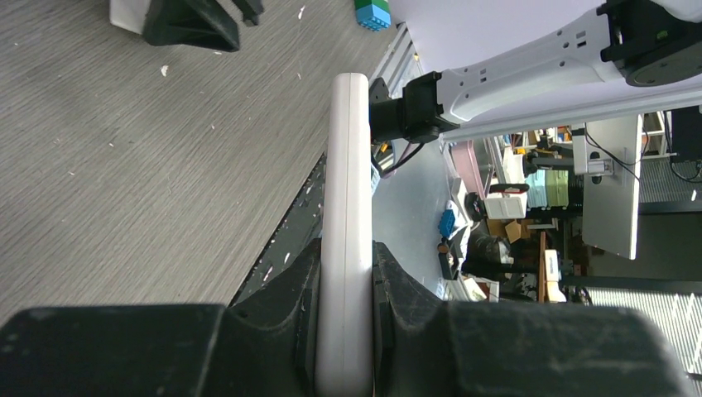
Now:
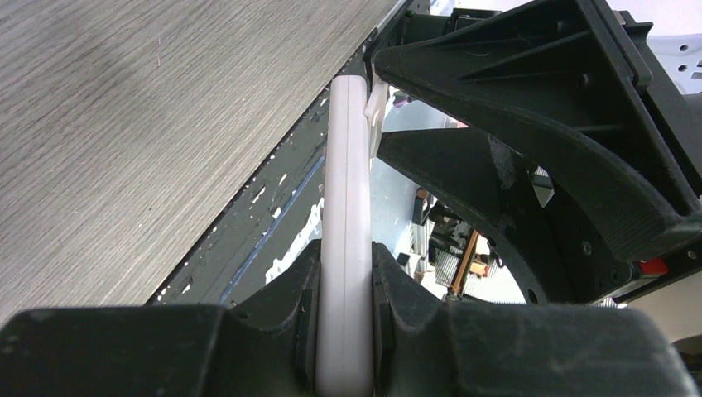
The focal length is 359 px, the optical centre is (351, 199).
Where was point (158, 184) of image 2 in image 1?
[182, 275]
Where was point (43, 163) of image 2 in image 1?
[103, 271]
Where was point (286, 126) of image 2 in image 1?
[279, 215]
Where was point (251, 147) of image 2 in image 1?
[252, 236]
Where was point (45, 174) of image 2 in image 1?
[104, 278]
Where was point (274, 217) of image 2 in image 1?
hidden
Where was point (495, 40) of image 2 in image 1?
moved
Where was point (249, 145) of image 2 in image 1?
[250, 235]
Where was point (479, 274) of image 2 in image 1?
hidden
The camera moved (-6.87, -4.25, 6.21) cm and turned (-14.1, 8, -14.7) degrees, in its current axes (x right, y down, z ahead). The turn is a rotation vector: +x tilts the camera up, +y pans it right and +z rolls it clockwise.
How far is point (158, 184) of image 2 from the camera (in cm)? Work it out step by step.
In image 1: (182, 275)
Lens distortion: small
Corrected for the turn = (182, 275) rotated by (14.1, -8, 14.7) degrees = (114, 134)
Shift in y = 134 - 184 = -50 px
Pixels from centre = 134 - 199 = -65 px
Depth = (focal length * move down - pixels from centre * move ahead) / shift = (359 * (-4.25) - (-65) * 6.21) / (-50) = (-1525.75 - (-403.65)) / (-50) = -1122.1 / (-50) = 22.4 cm
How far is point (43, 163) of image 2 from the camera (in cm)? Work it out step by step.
In image 1: (103, 271)
Lens distortion: small
Corrected for the turn = (103, 271) rotated by (14.1, -8, 14.7) degrees = (20, 106)
Shift in y = 106 - 163 = -57 px
Pixels from centre = 106 - 199 = -93 px
Depth = (focal length * move down - pixels from centre * move ahead) / shift = (359 * (-4.25) - (-93) * 6.21) / (-57) = (-1525.75 - (-577.53)) / (-57) = -948.22 / (-57) = 16.6 cm
